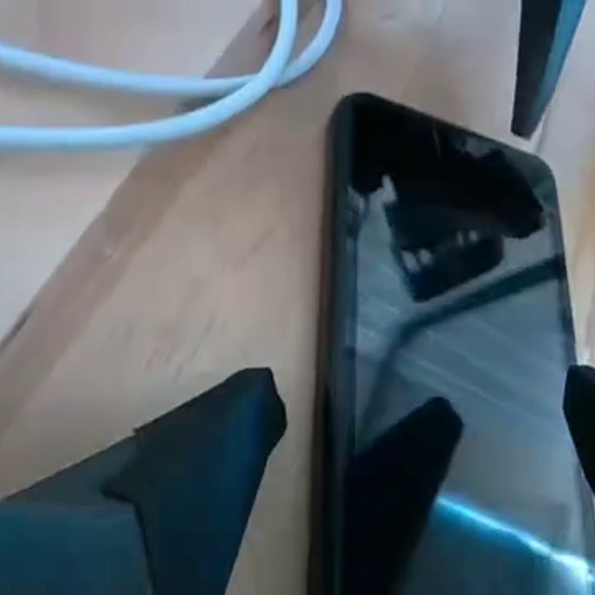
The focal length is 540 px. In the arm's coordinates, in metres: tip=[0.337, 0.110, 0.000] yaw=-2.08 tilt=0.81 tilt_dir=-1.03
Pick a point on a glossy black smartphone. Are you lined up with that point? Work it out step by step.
Glossy black smartphone: at (453, 349)
Spot straight below the gripper: (411, 399)
Gap right in the picture ~ 0.012 m
Gap up in the picture ~ 0.013 m
Picture right, in the arm's axes = (cos(yaw), sin(yaw)) = (cos(-2.08), sin(-2.08)) = (-0.487, -0.873)
Picture up, in the arm's axes = (-sin(yaw), cos(yaw)) = (0.873, -0.487)
Move = gap right * picture right + gap up * picture up = 0.012 * (-0.487, -0.873) + 0.013 * (0.873, -0.487) = (0.006, -0.017) m
Goal = tip + move = (0.337, 0.110) + (0.006, -0.017) = (0.343, 0.093) m
Distance to move = sqrt(0.006**2 + (-0.017)**2) = 0.018 m
Lined up (within 0.02 m)? 0.018 < 0.02, so yes
